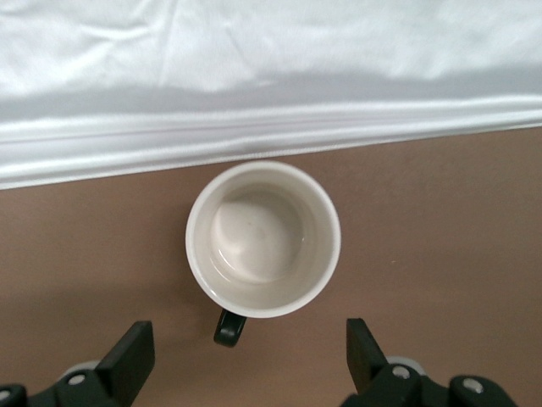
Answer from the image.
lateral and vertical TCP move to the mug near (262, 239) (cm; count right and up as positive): (0.3, 1.6)
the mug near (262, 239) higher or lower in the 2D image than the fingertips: higher
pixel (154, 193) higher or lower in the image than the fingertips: higher
